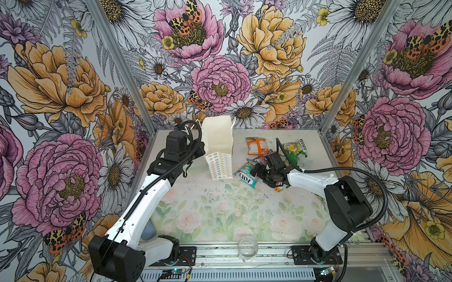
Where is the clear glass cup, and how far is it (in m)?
(248, 245), 0.786 m
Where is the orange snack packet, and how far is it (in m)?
(256, 145), 1.111 m
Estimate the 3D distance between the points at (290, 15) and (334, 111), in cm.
63.6
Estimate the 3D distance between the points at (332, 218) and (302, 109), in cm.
80.5
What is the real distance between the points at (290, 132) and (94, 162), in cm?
111.3
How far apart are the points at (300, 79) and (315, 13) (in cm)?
30.8
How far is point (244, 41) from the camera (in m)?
0.853
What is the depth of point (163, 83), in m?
1.007
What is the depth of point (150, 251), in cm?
52.1
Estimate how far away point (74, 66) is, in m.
0.646
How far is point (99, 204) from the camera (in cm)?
77.3
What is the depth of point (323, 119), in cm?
121.9
